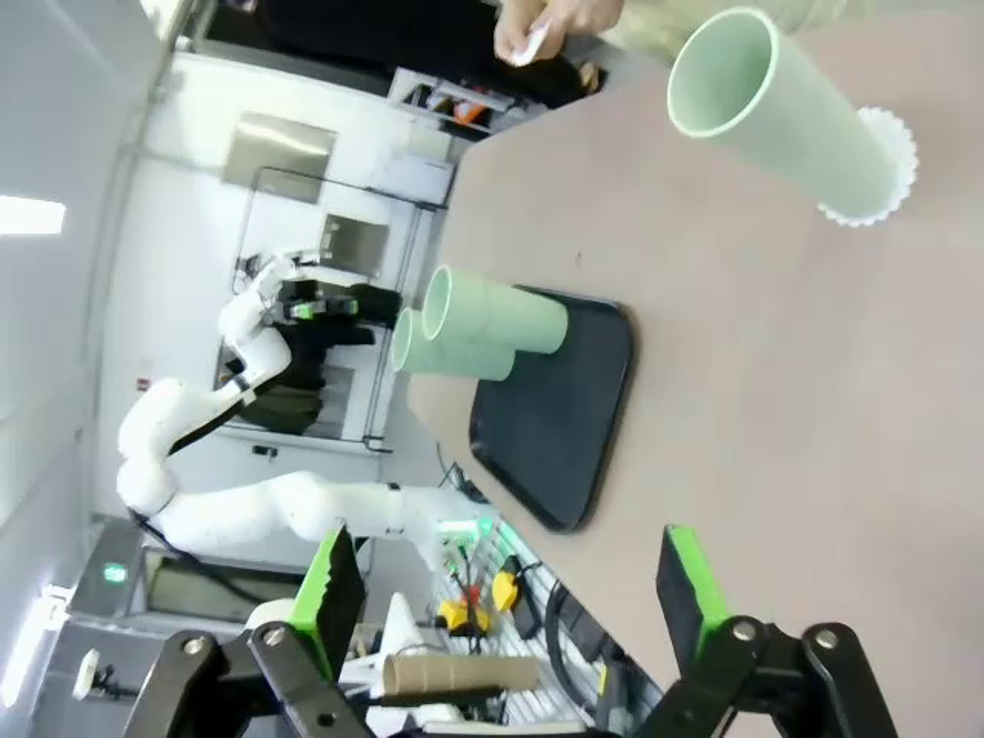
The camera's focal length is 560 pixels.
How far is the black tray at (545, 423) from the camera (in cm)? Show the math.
True size ≈ 25.9 cm
Opposite edges: (521, 502), (578, 297)
Size in the image = √((578 - 521)² + (502 - 297)²) = 213 px
Distance from the camera = focal length · true size / size in the image = 560 · 25.9 / 213 = 68.1 cm
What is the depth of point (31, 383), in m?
2.522
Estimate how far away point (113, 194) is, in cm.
322.0
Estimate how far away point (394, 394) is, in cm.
455.4
